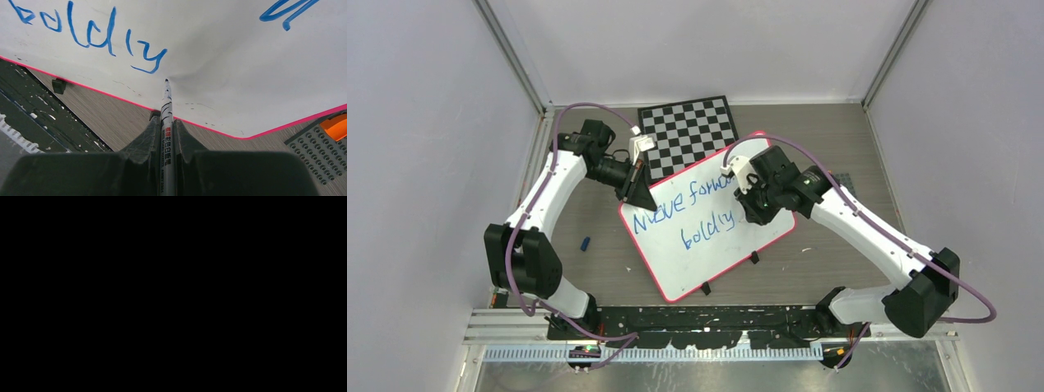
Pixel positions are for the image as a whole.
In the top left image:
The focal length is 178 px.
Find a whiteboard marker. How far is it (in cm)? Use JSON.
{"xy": [166, 104], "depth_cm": 15.4}
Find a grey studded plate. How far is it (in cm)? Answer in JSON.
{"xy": [320, 147], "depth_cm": 32.1}
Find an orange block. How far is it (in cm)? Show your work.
Location: (338, 124)
Edges: (333, 118), (340, 139)
Size in pixels = √((340 − 333)² + (139 − 118)²) = 22 px
Actual size ≈ 3.9 cm
Depth = focal length × actual size ÷ size in pixels = 178 × 3.9 ÷ 22 = 31.6 cm
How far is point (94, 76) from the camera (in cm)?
23.7
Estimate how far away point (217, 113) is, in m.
0.24
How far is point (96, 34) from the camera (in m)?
0.16
